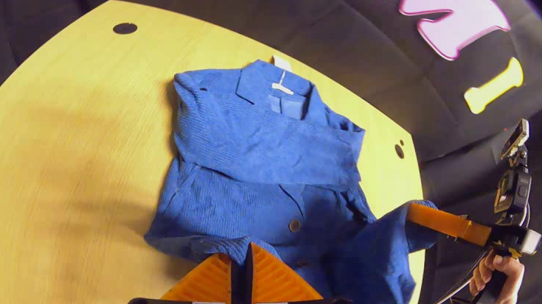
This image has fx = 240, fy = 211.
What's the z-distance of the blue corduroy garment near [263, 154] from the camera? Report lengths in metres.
0.379 metres.
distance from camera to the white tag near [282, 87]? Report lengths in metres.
0.519 metres.
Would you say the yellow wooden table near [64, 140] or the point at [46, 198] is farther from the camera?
The yellow wooden table near [64, 140].
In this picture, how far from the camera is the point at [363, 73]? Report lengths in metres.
0.594 metres.
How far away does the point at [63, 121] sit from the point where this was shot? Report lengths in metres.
0.255 metres.
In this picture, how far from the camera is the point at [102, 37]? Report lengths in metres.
0.354 metres.
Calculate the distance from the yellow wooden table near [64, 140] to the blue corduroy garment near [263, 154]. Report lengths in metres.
0.316 metres.
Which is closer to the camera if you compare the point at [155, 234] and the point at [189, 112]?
The point at [155, 234].
